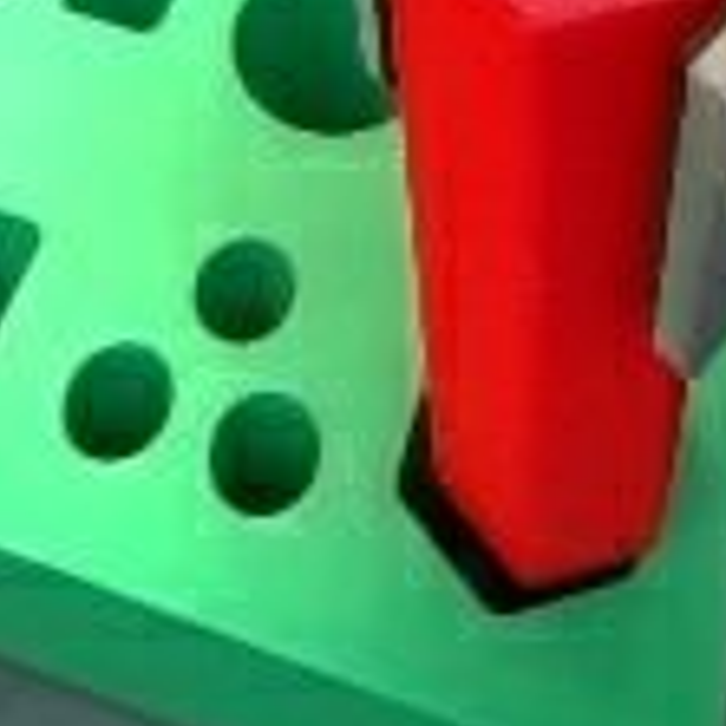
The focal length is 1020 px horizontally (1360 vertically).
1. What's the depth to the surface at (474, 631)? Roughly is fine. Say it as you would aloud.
eighteen centimetres
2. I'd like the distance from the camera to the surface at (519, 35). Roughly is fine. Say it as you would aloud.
eleven centimetres
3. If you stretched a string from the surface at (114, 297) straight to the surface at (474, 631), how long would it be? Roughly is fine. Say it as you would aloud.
nine centimetres
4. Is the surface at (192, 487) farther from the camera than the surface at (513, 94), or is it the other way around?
the surface at (192, 487)
